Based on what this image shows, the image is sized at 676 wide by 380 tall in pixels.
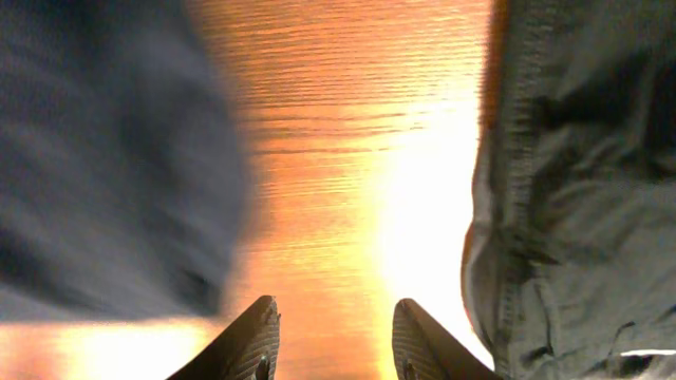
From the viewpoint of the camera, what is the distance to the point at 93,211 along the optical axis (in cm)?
21.9

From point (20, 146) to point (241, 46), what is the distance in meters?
0.142

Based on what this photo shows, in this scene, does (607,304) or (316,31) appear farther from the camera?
(607,304)

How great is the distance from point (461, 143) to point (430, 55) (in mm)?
55

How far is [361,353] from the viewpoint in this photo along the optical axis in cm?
31.6

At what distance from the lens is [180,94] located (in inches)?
7.11

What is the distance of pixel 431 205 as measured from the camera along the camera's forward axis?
0.739 ft

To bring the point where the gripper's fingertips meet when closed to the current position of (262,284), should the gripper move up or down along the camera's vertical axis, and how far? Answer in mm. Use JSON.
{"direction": "down", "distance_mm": 38}

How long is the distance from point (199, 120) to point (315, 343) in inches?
8.62

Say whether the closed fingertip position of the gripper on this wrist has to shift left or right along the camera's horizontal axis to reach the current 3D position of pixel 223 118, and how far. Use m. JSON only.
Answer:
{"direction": "left", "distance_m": 0.061}

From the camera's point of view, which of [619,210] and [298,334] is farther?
[298,334]

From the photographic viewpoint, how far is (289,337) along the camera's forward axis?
11.79 inches

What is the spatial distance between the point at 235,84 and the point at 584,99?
174 mm

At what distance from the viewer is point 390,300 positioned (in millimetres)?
277

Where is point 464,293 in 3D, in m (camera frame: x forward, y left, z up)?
(0.272, -0.103, -0.084)

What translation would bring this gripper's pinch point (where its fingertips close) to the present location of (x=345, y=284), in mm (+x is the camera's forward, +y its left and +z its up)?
(170, -9, -39)

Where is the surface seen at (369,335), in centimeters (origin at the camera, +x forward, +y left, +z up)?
(30.1, -3.0, -12.9)

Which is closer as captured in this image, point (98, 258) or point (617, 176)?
point (617, 176)

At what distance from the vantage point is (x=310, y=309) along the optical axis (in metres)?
0.280

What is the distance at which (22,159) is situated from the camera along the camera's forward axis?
0.198 metres

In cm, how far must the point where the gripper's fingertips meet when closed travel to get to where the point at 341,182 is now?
12.5

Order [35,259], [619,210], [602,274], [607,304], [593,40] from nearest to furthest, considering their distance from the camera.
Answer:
[593,40]
[619,210]
[602,274]
[607,304]
[35,259]

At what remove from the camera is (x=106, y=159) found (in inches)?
7.87

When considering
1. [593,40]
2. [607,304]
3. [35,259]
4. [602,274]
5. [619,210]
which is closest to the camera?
[593,40]

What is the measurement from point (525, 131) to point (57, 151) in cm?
26.0

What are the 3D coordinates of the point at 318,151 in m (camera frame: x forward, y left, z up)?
(0.201, 0.010, 0.022)

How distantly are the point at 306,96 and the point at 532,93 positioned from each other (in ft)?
0.374
